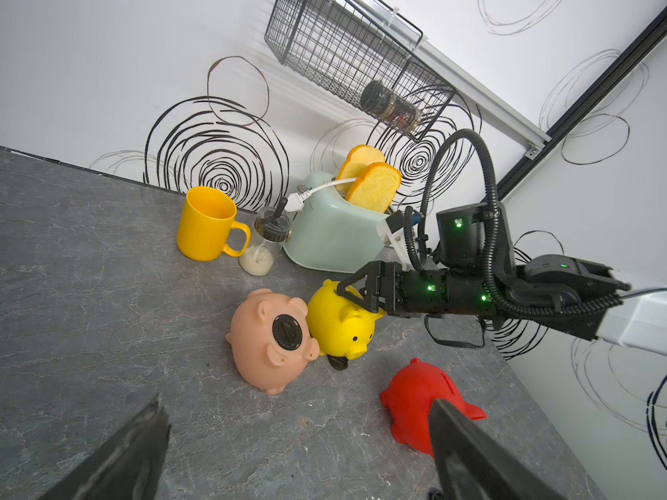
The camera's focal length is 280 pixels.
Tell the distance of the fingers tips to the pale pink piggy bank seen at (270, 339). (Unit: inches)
Distance is 9.6 in.

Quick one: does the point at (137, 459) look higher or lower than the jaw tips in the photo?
The point at (137, 459) is lower in the photo.

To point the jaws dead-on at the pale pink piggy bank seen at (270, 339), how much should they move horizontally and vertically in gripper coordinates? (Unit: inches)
It's 1.2 in to the left and 5.8 in down.

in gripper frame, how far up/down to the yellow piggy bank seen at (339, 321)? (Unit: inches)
For the arm to point straight at the yellow piggy bank seen at (339, 321), its up/down shift in the tool frame is 7.6 in down.

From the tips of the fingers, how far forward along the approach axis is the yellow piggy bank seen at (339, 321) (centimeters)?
27.3 cm from the fingertips.

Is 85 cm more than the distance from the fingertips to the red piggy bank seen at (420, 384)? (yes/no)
Yes.

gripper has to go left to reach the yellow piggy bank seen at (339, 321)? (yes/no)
No.

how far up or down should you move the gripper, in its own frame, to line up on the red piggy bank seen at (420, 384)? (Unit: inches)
For the arm to point straight at the red piggy bank seen at (420, 384), its up/down shift in the tool frame is 9.9 in down.

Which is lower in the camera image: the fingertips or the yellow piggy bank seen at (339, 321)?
In the camera image, the fingertips appear lower than the yellow piggy bank seen at (339, 321).

